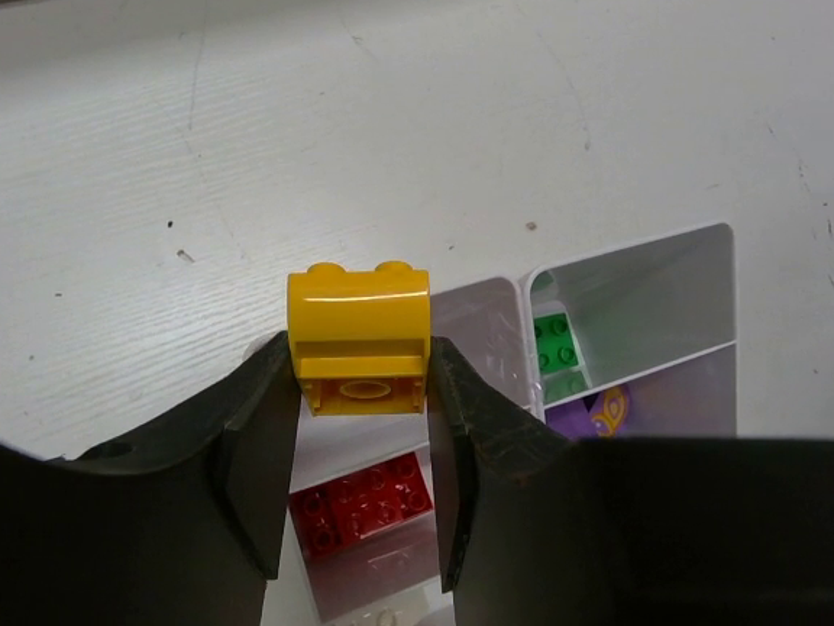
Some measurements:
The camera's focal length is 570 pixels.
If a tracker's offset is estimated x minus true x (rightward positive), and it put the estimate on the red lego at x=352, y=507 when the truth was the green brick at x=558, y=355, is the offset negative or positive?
Negative
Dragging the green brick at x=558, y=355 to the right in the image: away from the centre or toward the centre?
Away from the centre
